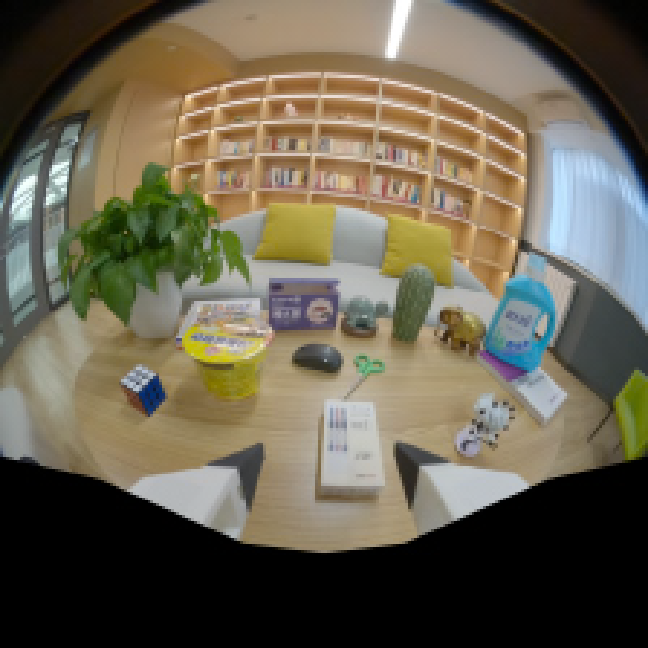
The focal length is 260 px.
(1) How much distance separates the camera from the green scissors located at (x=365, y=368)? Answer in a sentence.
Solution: The depth of the green scissors located at (x=365, y=368) is 482 mm.
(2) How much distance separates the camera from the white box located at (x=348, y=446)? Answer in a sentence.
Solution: From the lens, the white box located at (x=348, y=446) is about 296 mm away.
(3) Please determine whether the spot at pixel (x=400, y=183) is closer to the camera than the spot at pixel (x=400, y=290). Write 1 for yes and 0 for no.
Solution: 0
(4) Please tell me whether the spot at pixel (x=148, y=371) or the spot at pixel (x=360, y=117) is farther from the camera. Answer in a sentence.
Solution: Of the spot at pixel (x=148, y=371) and the spot at pixel (x=360, y=117), the camera is farther from the spot at pixel (x=360, y=117).
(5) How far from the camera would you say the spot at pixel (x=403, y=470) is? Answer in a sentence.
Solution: Measured from the camera, the spot at pixel (x=403, y=470) is 109 mm away.
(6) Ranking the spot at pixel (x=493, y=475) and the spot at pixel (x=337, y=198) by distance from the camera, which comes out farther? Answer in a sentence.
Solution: Comparing the spot at pixel (x=337, y=198) and the spot at pixel (x=493, y=475), the more distant object is the spot at pixel (x=337, y=198).
